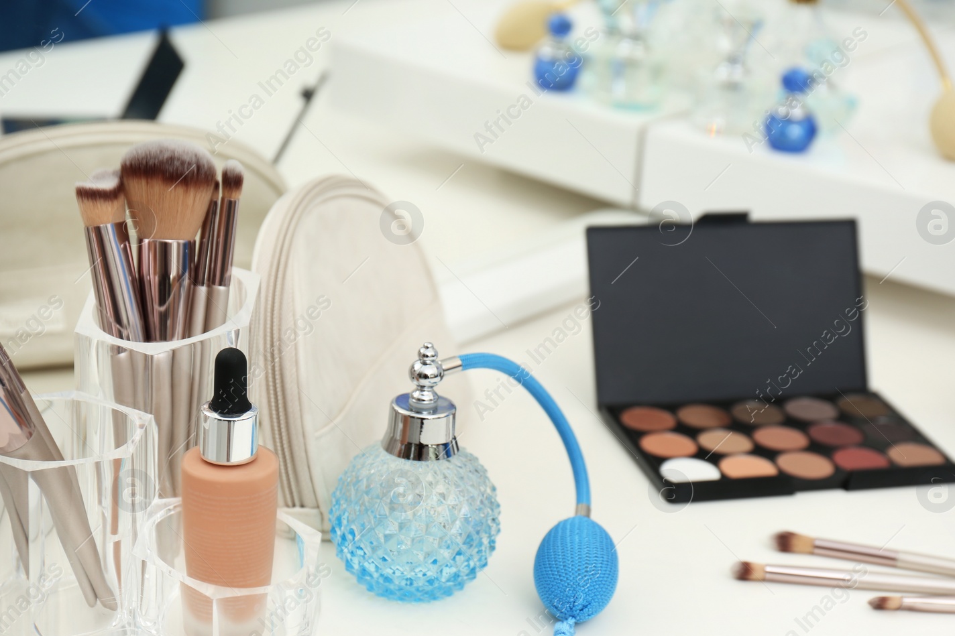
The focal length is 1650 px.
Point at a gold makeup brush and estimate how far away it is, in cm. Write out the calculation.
Pixel: (165, 262)
Endpoints: (165, 139), (165, 493)
Size in the image = 493 - 139 = 354 px
Actual size: about 13.0 cm
Depth = focal length * actual size / size in the image = 1650 * 13.0 / 354 = 60.6 cm
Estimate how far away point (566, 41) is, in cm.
105.0
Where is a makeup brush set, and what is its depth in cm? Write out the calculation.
Pixel: (162, 279)
Endpoints: (162, 141), (162, 494)
Size in the image = 494 - 141 = 353 px
Actual size: about 13.1 cm
Depth = focal length * actual size / size in the image = 1650 * 13.1 / 353 = 61.2 cm
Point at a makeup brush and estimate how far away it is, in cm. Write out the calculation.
Pixel: (113, 295)
Endpoints: (103, 169), (119, 568)
Size in the image = sqrt((119 - 103)^2 + (568 - 169)^2) = 399 px
Actual size: about 14.5 cm
Depth = focal length * actual size / size in the image = 1650 * 14.5 / 399 = 60.0 cm
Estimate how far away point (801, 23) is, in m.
1.052
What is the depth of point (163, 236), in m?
0.604
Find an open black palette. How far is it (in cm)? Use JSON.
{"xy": [746, 361], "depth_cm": 83.6}
